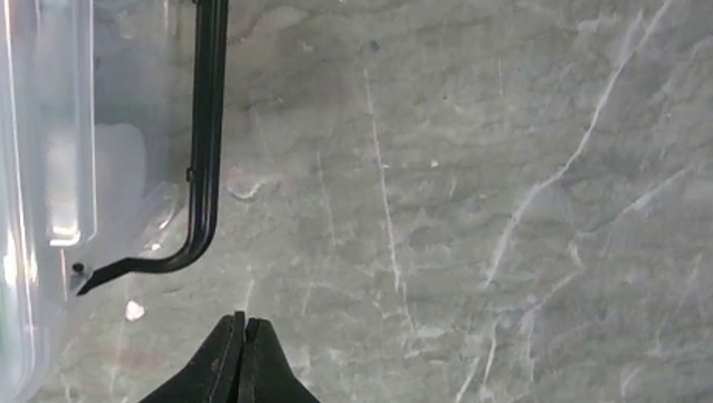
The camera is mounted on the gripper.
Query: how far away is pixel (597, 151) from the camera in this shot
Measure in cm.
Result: 25.4
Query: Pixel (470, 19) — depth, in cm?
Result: 24.2
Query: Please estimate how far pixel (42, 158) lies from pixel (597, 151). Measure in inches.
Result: 7.5
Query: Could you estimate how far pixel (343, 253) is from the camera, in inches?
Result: 10.7
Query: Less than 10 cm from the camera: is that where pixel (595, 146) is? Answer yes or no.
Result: No.
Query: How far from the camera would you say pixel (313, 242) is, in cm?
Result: 27.2
